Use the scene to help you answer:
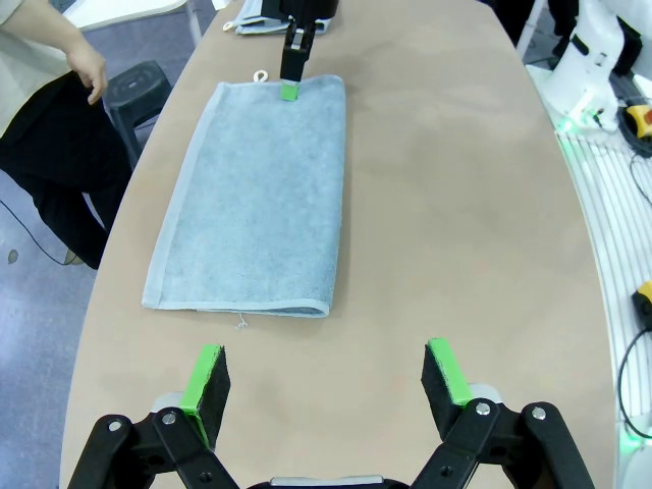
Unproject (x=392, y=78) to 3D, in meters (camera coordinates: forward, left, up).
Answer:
(0.513, -0.103, 0.261)

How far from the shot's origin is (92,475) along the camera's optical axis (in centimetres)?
6.3

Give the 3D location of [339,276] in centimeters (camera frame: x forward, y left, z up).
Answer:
(37.2, -1.5, -2.5)

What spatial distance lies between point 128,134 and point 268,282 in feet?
4.185

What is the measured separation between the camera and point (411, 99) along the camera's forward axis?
0.492 m

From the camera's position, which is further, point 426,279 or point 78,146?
point 78,146

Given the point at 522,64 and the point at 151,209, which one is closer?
the point at 151,209

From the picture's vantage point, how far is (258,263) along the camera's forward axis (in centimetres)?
37.5

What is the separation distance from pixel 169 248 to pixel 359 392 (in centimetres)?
25.1

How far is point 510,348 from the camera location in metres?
0.334

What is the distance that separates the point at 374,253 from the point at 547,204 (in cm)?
24.5

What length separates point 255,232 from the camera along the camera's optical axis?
392 millimetres

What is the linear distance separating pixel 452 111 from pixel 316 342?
0.373 m

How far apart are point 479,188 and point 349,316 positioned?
0.226 m

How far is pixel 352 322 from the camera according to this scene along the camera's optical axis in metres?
0.350

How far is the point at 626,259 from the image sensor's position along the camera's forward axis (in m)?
0.532

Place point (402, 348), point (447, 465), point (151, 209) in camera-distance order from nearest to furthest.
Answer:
point (447, 465), point (402, 348), point (151, 209)

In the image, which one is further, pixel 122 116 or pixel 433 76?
pixel 122 116

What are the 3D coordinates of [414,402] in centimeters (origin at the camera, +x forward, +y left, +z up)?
(31.4, -8.2, -13.9)

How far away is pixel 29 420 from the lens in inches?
41.17

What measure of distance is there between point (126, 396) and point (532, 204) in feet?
1.679

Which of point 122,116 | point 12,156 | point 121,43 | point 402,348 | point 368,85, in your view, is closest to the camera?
point 402,348

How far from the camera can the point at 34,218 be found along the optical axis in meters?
1.462
